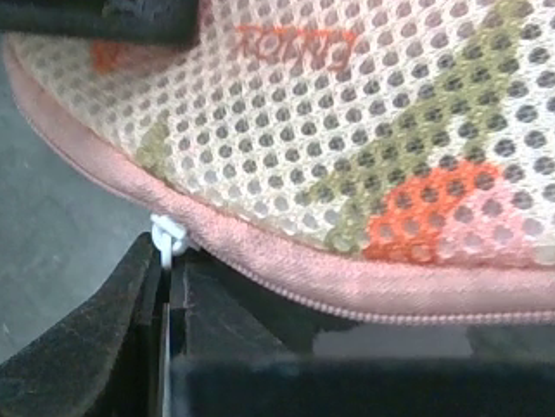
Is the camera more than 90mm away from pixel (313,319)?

Yes

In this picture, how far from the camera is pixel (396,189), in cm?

10.4cm

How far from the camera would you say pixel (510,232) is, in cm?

9.7cm

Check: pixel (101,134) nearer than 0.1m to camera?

No

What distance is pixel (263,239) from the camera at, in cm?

11.4cm

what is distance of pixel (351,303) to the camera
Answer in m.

0.107m

